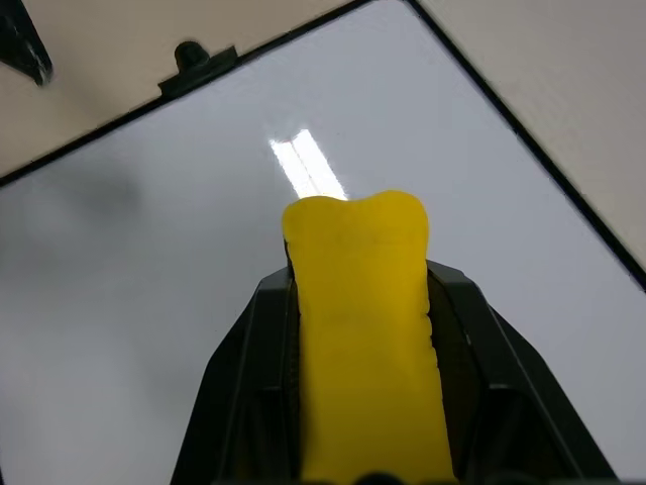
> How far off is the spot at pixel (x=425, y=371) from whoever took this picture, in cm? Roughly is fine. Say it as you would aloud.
eight centimetres
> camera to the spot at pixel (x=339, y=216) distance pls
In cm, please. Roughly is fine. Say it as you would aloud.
nine centimetres
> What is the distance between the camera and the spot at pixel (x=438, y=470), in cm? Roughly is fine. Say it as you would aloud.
seven centimetres
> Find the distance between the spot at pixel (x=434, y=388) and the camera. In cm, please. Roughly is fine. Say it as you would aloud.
seven centimetres
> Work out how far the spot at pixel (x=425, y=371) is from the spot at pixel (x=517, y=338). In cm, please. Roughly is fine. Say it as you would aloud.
two centimetres
